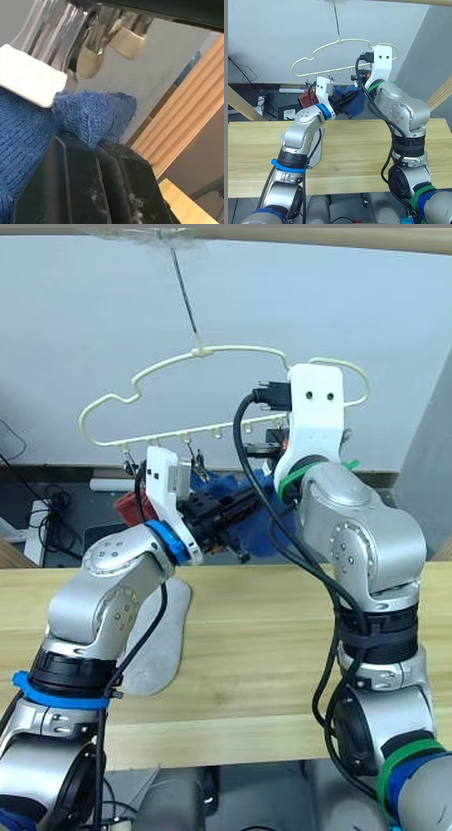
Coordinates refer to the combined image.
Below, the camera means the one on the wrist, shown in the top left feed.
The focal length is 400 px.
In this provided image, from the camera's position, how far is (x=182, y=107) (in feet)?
1.502

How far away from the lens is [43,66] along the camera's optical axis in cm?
11.0

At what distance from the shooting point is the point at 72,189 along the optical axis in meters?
0.069

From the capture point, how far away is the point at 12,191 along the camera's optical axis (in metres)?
0.092

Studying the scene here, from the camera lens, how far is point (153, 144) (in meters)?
0.484

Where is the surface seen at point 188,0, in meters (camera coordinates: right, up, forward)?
(0.017, 0.025, 0.094)

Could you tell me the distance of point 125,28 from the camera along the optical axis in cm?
12.5

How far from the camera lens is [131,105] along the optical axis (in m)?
0.126

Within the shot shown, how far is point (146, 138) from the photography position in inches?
19.08

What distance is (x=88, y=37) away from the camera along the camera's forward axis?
117 mm

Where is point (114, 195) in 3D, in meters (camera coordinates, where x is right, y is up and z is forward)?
(0.000, -0.015, 0.074)

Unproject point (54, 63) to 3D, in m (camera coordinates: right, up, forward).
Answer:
(-0.017, 0.014, 0.112)
